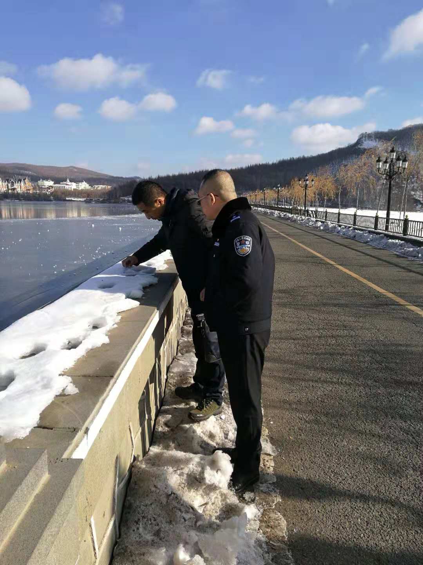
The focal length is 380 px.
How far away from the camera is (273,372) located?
402 centimetres

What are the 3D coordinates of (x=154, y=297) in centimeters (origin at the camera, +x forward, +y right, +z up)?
(346, -53, -14)

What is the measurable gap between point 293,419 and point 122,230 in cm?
2832

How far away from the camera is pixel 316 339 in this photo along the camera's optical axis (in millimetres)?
4855

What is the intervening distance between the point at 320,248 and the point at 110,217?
4306 centimetres

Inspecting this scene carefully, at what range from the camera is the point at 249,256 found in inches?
81.8

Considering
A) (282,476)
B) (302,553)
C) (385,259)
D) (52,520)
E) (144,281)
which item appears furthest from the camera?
(385,259)

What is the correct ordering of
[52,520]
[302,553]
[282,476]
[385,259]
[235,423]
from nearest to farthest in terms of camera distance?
[52,520], [302,553], [282,476], [235,423], [385,259]

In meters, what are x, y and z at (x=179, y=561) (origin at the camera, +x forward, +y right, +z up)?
(1.75, -0.15, -1.29)

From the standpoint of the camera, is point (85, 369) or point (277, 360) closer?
point (85, 369)

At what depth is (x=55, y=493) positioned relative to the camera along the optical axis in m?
1.16

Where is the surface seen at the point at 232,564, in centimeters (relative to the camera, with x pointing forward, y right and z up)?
(177, 10, -131)

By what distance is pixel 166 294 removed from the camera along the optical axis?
365 centimetres

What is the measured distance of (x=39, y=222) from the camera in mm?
36844

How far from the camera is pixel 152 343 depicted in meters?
2.87

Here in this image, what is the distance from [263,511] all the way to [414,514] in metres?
0.85

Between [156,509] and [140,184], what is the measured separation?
252 centimetres

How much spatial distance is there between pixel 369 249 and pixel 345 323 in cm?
1028

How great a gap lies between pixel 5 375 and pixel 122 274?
2573 millimetres

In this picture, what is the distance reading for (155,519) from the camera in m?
2.04

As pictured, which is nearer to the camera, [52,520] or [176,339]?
[52,520]

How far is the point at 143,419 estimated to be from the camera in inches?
103
